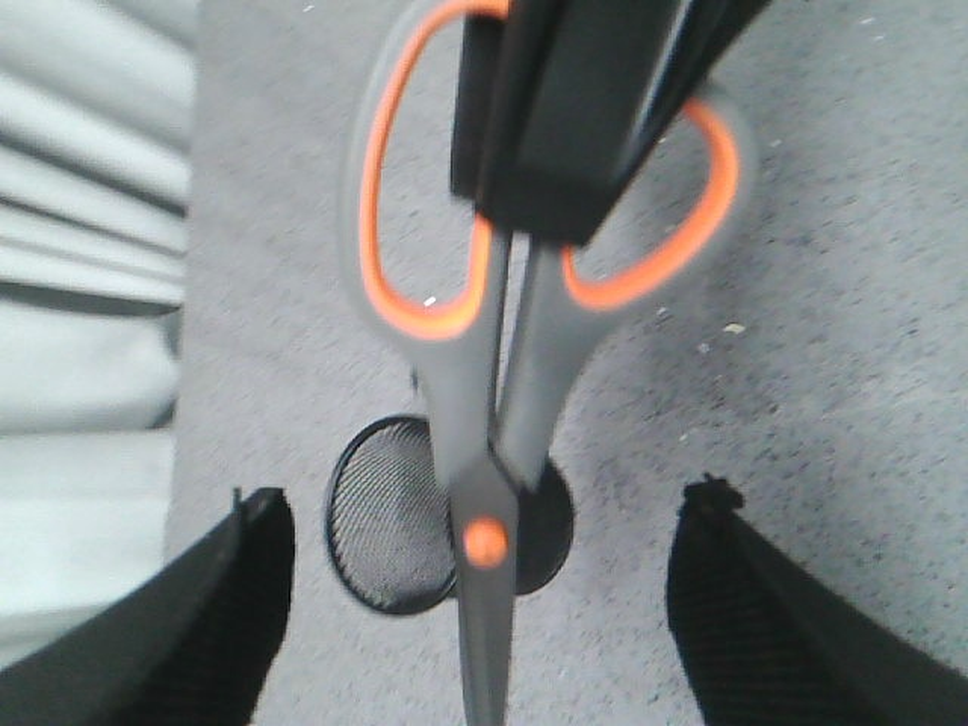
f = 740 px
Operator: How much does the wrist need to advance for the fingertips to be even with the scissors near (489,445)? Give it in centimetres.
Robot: 3.6 centimetres
